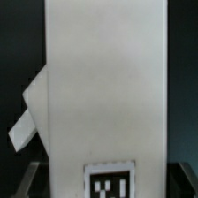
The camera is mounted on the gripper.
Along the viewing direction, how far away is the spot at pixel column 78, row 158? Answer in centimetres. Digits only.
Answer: 6.4
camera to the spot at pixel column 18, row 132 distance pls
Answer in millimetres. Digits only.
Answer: 201
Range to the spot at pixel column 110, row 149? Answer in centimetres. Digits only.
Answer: 6.4
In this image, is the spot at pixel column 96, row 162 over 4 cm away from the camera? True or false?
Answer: True.
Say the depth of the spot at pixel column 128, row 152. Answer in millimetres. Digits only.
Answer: 65
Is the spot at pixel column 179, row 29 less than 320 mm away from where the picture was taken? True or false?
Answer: True.
